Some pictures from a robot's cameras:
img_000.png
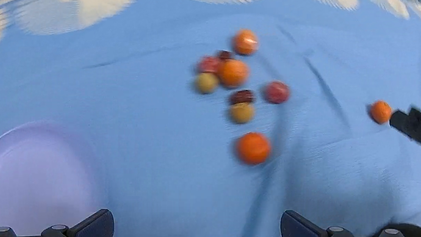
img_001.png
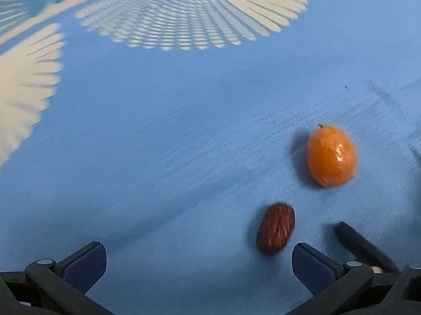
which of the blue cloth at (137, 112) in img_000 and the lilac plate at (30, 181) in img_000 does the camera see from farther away The farther one is the blue cloth.
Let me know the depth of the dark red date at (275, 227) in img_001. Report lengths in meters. That's 0.165 m.
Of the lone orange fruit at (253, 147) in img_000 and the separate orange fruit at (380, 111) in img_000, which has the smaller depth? The lone orange fruit, by the look of it.
